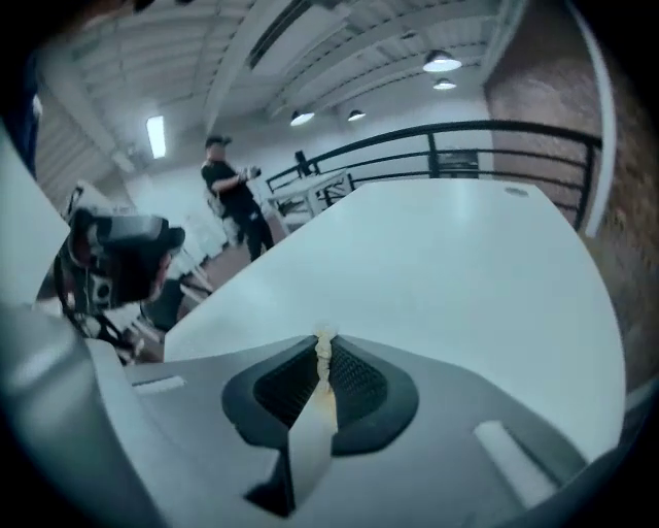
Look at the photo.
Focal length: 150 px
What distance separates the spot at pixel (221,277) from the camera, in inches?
86.0 in.

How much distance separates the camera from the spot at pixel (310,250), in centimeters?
28.9 cm.

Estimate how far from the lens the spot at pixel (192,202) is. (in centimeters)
257.7 cm.

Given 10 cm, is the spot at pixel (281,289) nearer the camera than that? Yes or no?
No.

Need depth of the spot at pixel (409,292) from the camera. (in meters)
0.152 m.

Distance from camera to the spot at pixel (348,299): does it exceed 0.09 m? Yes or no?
Yes.

